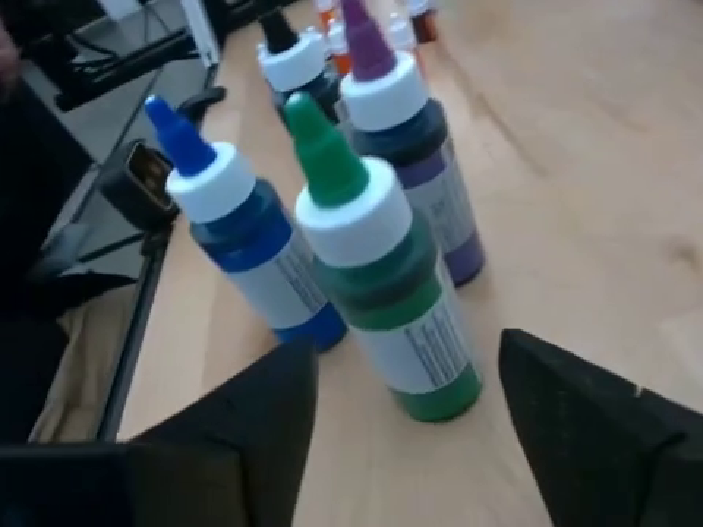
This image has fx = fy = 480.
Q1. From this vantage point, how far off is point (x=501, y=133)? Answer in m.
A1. approx. 0.27 m

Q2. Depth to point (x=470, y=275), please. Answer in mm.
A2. approx. 207 mm

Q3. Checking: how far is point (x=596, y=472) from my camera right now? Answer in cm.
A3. approx. 7 cm

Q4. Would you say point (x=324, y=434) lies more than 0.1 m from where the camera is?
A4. yes

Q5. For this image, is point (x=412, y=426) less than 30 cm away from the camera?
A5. yes

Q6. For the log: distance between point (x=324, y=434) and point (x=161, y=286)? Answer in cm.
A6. approx. 17 cm

